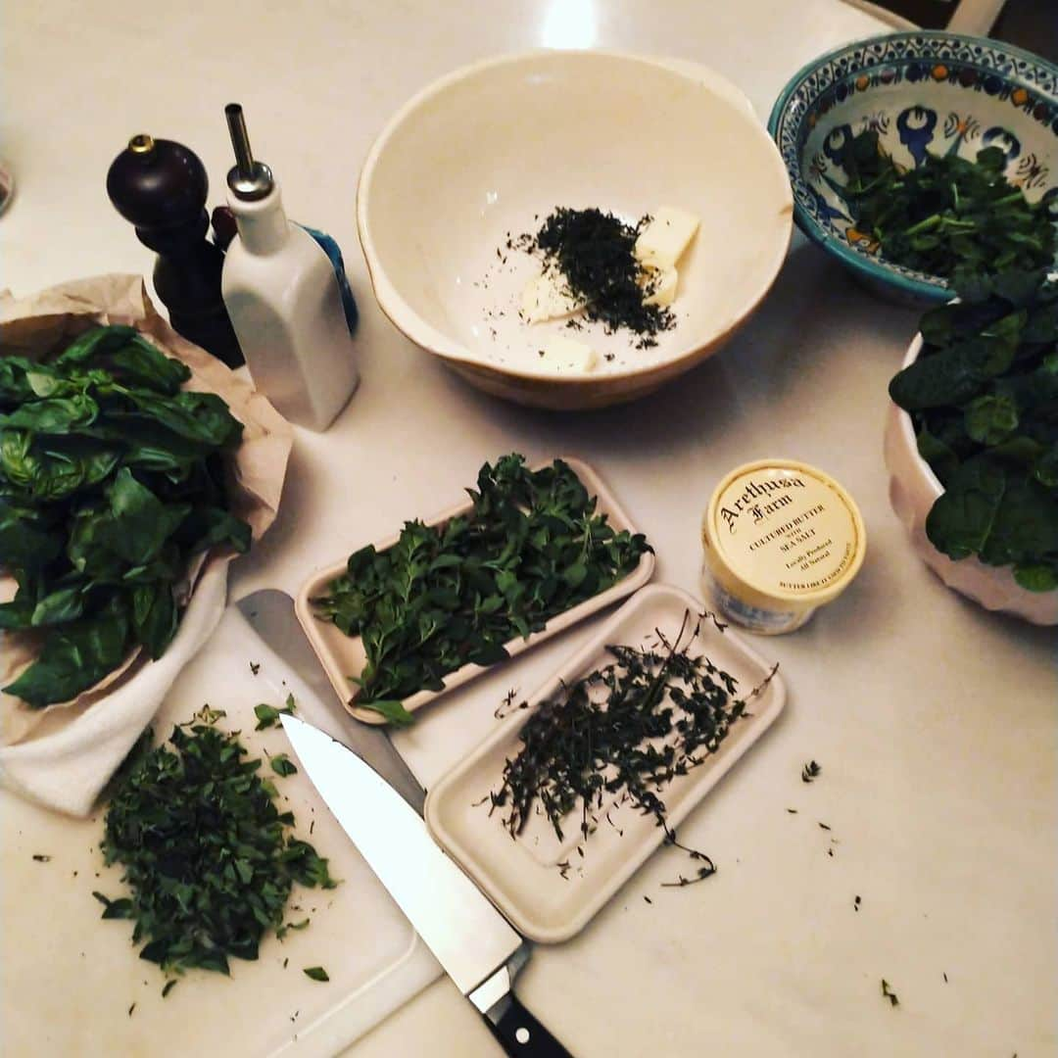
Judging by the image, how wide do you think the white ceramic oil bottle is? Approx. 0.068 m
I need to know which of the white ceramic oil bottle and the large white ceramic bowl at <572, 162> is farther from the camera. The large white ceramic bowl
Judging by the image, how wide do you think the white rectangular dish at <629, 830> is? Approx. 0.135 m
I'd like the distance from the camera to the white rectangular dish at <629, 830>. Approx. 0.719 m
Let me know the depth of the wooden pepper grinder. Approx. 0.776 m
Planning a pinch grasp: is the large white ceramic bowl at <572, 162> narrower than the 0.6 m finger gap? Yes
